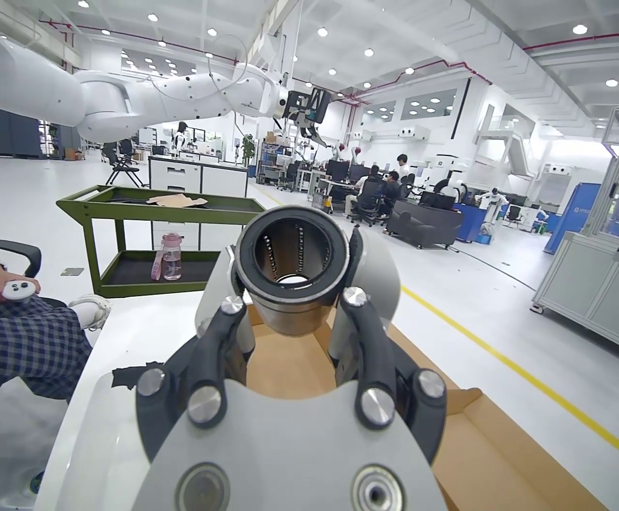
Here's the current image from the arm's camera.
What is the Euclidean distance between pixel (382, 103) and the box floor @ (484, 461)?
Best guess: 866 centimetres.
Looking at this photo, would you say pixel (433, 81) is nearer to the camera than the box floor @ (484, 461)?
nope
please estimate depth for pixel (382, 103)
Estimated at 714 centimetres.
